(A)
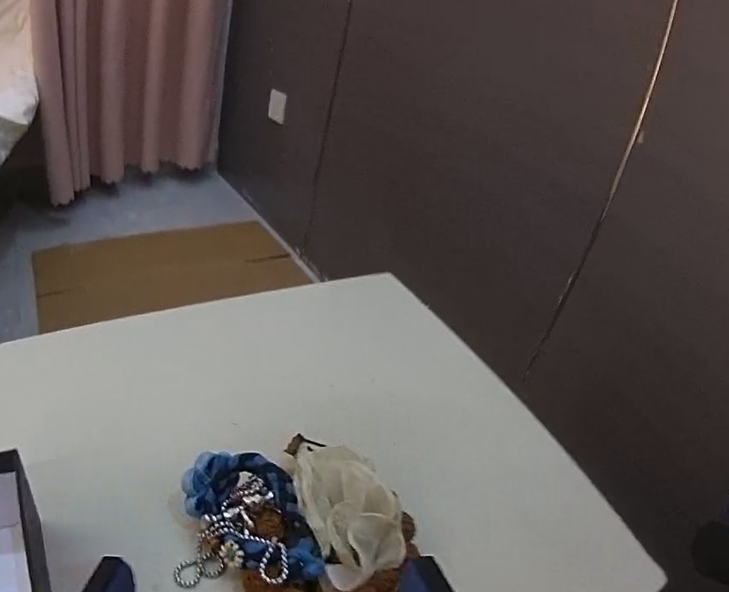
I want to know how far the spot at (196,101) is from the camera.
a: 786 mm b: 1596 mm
b
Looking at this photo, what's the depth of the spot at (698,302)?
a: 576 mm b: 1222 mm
a
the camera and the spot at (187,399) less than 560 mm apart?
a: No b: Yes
b
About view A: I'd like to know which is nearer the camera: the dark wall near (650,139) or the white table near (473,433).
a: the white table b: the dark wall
a
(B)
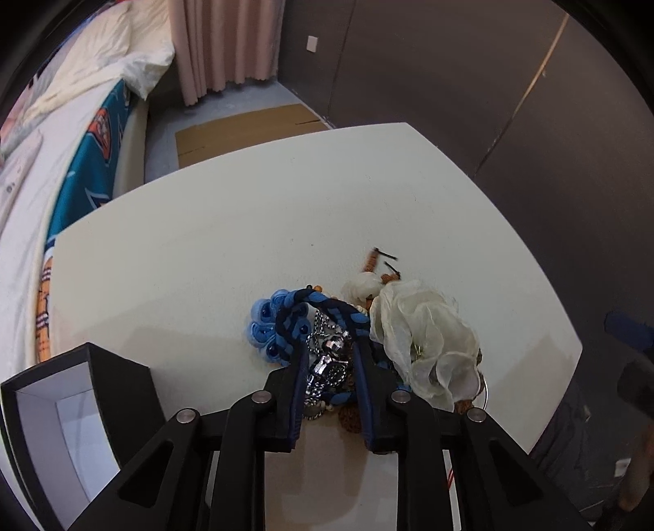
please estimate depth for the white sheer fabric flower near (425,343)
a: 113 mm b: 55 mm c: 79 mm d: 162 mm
a
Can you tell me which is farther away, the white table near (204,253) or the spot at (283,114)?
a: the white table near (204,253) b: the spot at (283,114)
b
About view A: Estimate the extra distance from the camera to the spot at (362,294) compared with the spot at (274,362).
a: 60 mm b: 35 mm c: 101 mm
c
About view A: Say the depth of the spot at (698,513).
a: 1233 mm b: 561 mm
b
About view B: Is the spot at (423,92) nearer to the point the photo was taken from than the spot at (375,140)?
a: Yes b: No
b
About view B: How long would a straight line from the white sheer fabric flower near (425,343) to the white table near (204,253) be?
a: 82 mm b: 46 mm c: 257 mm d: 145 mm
d
